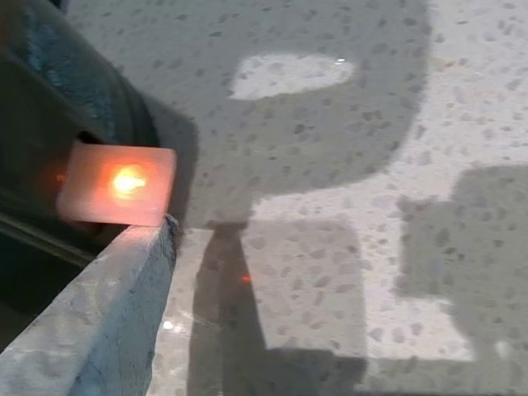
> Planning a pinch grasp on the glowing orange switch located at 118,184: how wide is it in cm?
2.2 centimetres
